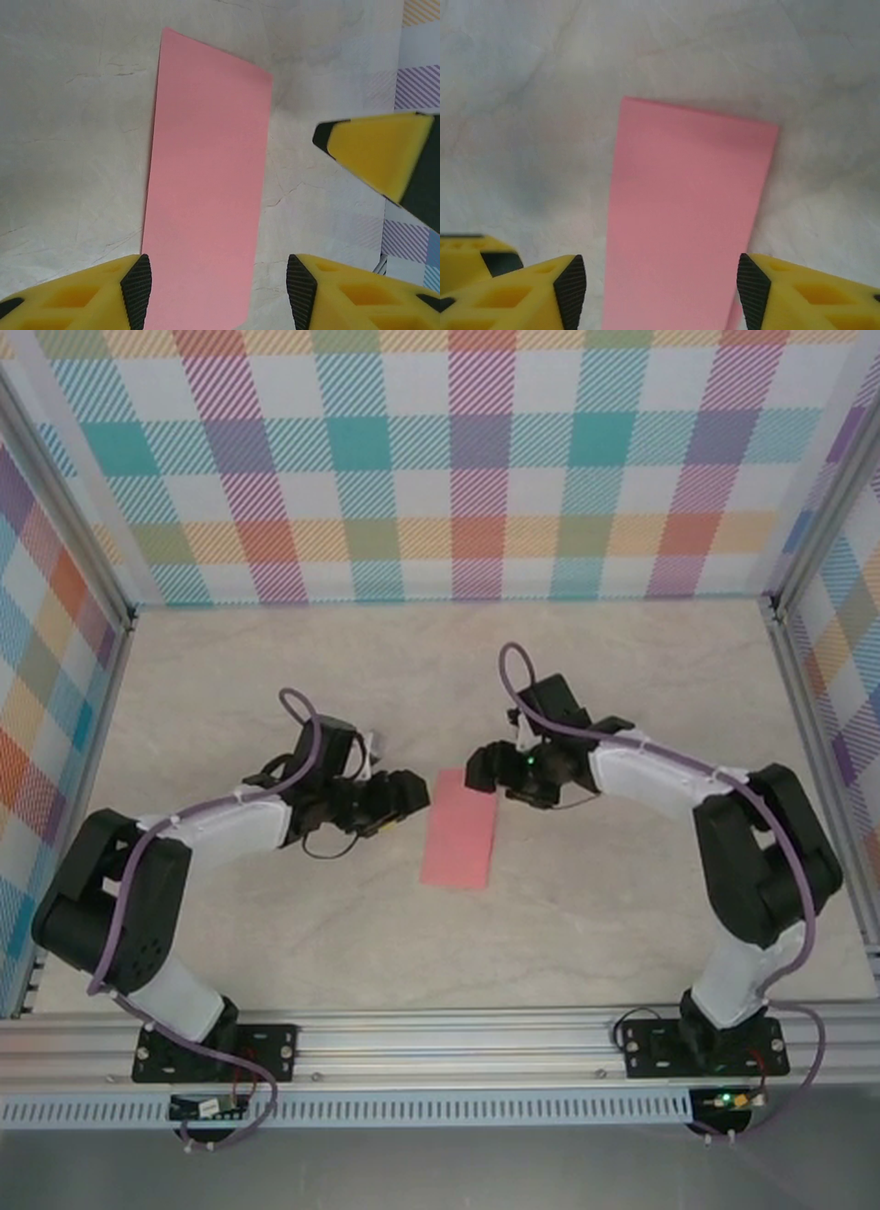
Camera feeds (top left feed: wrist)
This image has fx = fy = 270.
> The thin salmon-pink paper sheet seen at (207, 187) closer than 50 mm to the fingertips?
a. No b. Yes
a. No
